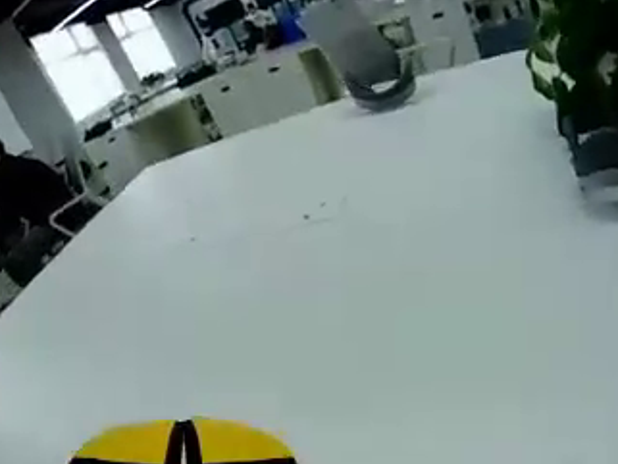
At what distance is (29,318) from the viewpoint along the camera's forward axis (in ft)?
2.097

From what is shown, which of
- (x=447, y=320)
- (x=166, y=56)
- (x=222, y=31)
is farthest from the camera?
(x=166, y=56)

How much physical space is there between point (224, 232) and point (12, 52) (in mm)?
4541

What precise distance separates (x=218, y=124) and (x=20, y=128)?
2.409 m

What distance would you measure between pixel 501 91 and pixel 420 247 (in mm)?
507

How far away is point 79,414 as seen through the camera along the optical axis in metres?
0.383

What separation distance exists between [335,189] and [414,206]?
162 mm

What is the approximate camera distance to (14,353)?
0.547 metres

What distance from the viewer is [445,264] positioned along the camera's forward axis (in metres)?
0.420

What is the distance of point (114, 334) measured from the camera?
0.512 meters

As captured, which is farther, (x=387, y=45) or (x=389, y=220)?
(x=387, y=45)

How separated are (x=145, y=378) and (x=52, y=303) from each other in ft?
1.312

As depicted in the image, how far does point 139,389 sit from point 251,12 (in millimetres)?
5200

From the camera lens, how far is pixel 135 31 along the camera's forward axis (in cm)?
495.1

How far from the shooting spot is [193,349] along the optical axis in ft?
1.436

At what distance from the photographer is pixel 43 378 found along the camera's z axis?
462mm

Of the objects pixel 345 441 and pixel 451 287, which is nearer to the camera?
pixel 345 441

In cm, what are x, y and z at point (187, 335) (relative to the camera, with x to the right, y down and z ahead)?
(-14.2, 12.6, 46.2)

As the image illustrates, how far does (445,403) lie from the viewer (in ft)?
0.943

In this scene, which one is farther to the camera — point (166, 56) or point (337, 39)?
point (166, 56)

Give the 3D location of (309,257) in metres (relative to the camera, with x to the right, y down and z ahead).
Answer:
(0.000, 0.032, 0.523)

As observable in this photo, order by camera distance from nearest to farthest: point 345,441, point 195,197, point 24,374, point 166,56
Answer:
point 345,441 < point 24,374 < point 195,197 < point 166,56

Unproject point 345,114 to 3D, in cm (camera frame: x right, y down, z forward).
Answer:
(10.0, -28.2, 96.9)
